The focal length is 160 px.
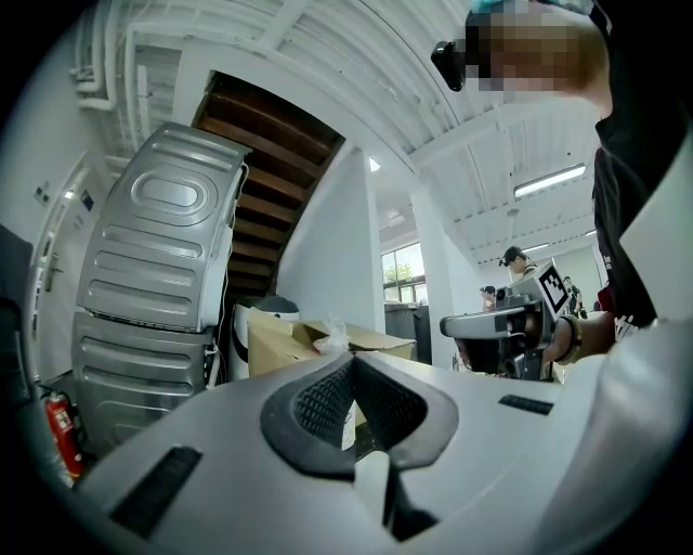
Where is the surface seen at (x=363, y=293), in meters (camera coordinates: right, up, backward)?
(0.095, -0.111, -1.012)

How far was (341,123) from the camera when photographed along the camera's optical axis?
103.6 cm

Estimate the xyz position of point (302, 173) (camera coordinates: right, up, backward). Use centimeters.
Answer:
(-44.9, 100.3, -143.3)

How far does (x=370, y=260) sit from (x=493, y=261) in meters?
6.408

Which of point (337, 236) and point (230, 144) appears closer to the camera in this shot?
point (230, 144)

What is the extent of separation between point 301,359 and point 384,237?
3.959 meters

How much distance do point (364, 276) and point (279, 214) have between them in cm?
122.8

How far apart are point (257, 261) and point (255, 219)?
0.632 meters

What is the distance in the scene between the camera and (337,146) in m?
1.318

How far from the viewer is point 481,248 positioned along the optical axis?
3916 mm

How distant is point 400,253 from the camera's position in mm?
4698

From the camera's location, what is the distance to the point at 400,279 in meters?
4.579

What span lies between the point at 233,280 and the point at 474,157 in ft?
11.454

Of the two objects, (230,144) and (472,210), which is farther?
(472,210)

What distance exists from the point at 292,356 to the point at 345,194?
4.452 ft

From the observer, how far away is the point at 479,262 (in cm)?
504.5

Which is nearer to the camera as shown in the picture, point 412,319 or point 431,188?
point 412,319

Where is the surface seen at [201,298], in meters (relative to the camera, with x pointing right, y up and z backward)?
(-0.501, -0.080, -0.447)

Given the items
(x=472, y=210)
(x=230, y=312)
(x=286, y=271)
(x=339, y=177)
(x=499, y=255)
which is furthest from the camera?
(x=499, y=255)

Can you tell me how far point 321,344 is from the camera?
1.806 feet

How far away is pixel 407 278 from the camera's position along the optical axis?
4456 millimetres

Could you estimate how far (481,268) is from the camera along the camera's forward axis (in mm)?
5156

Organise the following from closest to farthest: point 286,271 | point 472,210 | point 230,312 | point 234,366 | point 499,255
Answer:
point 234,366
point 230,312
point 286,271
point 472,210
point 499,255
